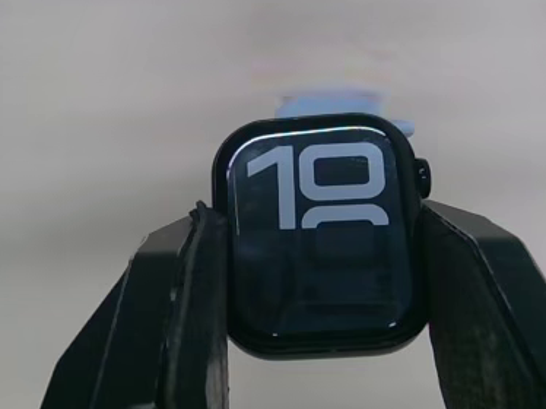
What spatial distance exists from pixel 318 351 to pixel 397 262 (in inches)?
0.74

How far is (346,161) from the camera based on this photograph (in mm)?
99

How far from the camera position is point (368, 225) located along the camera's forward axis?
95 millimetres

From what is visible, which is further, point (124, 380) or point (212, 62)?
point (212, 62)

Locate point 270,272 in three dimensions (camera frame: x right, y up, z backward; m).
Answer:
(0.000, -0.011, -0.094)

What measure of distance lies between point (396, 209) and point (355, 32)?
0.571ft

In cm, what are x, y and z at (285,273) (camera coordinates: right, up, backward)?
(0.2, -1.1, -9.4)

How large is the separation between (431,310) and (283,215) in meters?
0.027

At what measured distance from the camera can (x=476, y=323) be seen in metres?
0.071

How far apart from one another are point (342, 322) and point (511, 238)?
1.13 inches

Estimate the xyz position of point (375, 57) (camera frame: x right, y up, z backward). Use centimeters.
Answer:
(4.4, 6.3, -24.7)

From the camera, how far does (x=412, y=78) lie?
9.70 inches

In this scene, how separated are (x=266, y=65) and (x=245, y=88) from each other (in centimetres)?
1.6

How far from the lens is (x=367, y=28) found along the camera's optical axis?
25.4 centimetres

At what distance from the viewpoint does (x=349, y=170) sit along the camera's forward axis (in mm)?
99

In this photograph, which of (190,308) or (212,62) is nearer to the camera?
(190,308)

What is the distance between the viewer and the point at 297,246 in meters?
0.095

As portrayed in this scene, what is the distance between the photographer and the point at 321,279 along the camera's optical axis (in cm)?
9.3

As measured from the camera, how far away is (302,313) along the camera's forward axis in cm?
9.2
